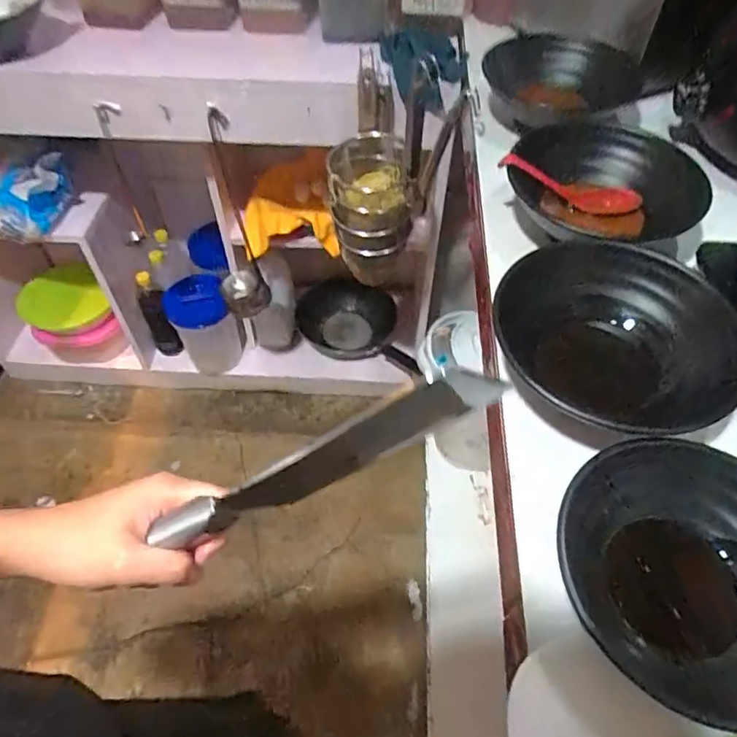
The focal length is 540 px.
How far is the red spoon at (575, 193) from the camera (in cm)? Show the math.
Edges: (497, 165), (638, 209)
True size across the line of sight ≈ 15.7 cm
Size in pixels = √((638 − 497)² + (209 − 165)²) = 148 px
Depth = focal length × true size / size in pixels = 540 × 15.7 / 148 = 57.3 cm
